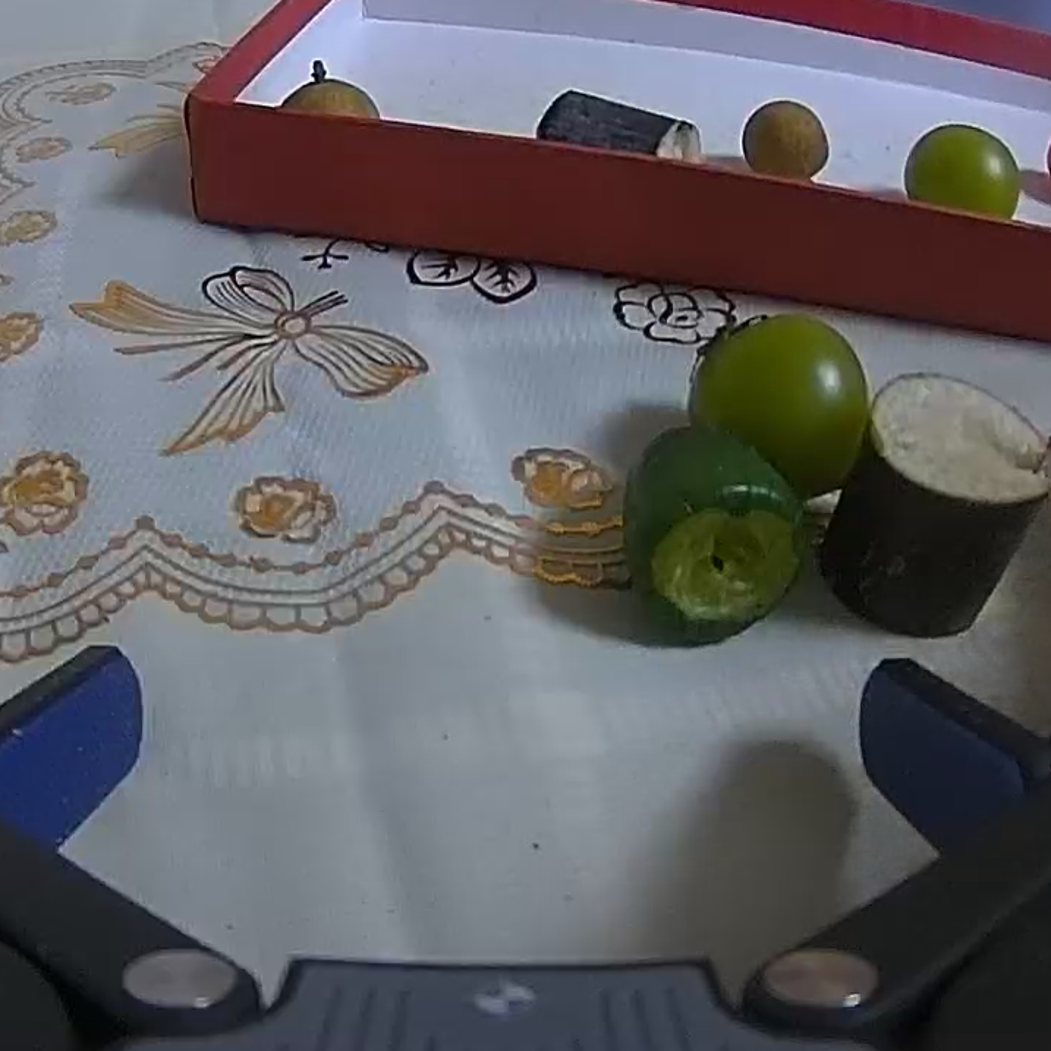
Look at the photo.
Query: What's the distance from my viewpoint to the red tray at x=462, y=38 in centimetres? Leave out the unit.
Result: 39.2
Query: How much is the width of the green fruit at x=707, y=509 in centimetres? Leave out the unit.
Result: 2.8
